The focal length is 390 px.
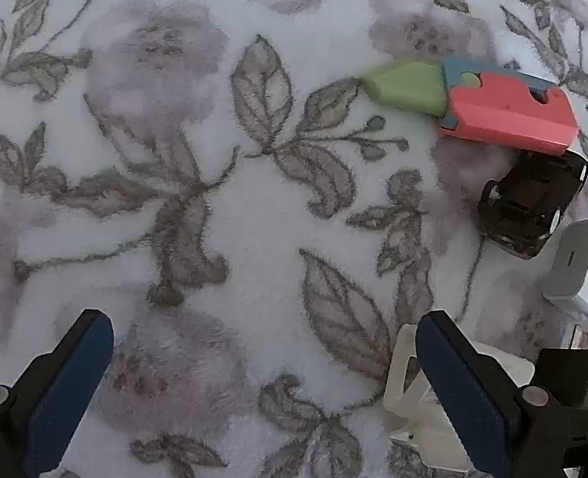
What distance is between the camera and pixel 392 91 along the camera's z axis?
0.485 feet

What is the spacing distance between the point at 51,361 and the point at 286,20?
0.156 metres

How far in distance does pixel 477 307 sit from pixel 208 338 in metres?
0.110

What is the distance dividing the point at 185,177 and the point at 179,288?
0.133ft

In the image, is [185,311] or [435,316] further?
[185,311]

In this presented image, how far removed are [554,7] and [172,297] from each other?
0.293 meters

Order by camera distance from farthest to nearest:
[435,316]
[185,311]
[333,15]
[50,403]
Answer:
1. [333,15]
2. [185,311]
3. [435,316]
4. [50,403]

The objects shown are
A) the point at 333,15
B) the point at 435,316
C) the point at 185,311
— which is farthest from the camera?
the point at 333,15

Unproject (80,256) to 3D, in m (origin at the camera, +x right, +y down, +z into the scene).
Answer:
(-0.077, 0.008, 0.127)

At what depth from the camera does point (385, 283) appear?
0.146m

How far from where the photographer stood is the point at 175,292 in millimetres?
133

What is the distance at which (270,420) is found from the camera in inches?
5.23

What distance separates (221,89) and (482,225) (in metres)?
0.119

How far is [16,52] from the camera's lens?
0.129m

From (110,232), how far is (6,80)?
0.090 m

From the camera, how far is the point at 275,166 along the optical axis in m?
0.144

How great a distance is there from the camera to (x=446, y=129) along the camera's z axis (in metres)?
0.152

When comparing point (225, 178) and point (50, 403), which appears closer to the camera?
point (50, 403)

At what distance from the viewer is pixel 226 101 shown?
0.471 feet

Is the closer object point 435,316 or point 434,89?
point 435,316

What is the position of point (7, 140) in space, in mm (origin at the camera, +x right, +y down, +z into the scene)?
(-118, -39, 126)

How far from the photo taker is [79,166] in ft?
0.429

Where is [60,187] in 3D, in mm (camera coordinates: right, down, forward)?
(-89, -18, 128)
